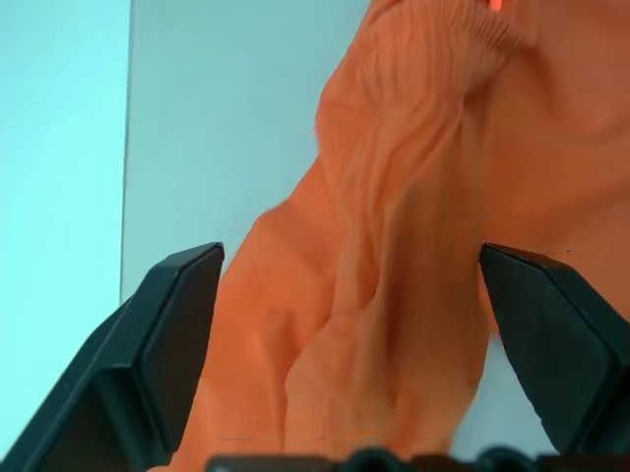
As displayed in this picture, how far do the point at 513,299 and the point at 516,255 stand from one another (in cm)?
1.0

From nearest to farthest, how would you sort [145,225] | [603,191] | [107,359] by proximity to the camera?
[107,359] → [603,191] → [145,225]

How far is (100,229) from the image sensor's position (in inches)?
12.12

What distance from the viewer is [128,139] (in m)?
0.321

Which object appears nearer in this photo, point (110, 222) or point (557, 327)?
point (557, 327)

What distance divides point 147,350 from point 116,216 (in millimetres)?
276

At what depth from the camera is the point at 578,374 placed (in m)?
0.068

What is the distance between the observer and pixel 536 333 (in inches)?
3.12

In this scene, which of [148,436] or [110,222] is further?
[110,222]

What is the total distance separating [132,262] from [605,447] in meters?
0.289

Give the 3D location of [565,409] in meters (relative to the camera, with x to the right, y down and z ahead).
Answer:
(0.047, 0.033, 0.071)

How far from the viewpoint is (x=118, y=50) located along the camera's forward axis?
13.91 inches

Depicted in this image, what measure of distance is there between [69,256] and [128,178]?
0.263 feet

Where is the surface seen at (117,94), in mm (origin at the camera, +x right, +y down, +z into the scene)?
(-170, -124, 339)

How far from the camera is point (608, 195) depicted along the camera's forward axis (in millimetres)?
168

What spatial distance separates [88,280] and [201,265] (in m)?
0.262

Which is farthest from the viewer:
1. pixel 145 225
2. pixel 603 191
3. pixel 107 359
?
pixel 145 225

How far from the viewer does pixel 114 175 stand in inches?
12.48

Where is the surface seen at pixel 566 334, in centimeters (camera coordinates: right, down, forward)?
(4.7, 1.8, 7.1)

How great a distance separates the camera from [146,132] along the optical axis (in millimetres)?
315

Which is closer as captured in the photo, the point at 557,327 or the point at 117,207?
the point at 557,327

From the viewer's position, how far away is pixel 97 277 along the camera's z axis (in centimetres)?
29.7
